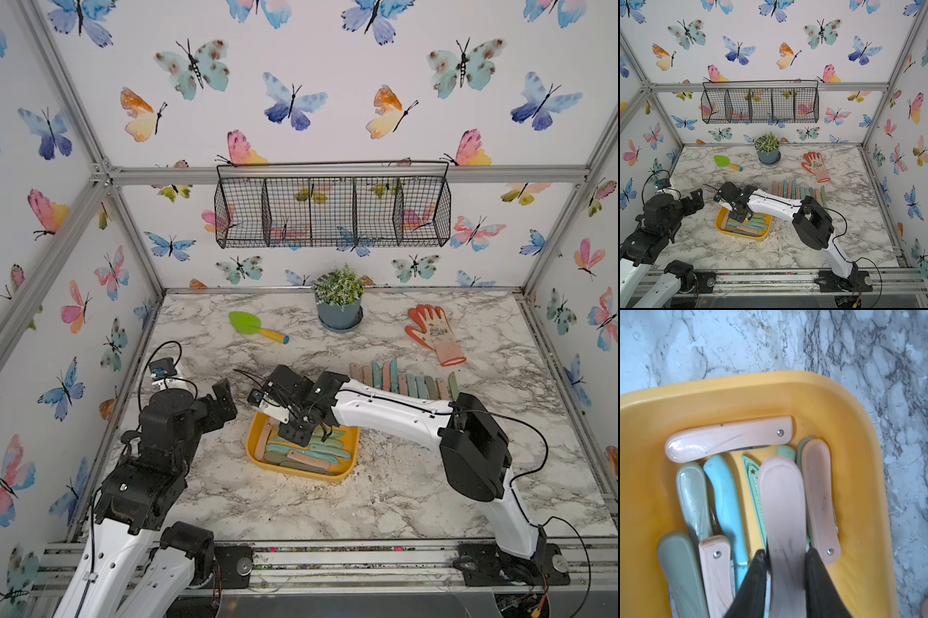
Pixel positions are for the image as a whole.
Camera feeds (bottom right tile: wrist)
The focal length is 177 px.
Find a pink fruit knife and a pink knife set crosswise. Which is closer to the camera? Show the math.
Pink fruit knife: pixel (783, 507), depth ~ 8.4 cm
Pink knife set crosswise: pixel (730, 438), depth ~ 13.7 cm
Comparison: 8.4 < 13.7
Closer: pink fruit knife
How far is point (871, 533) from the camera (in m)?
0.126
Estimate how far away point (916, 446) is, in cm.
17.7
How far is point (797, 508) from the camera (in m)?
0.084
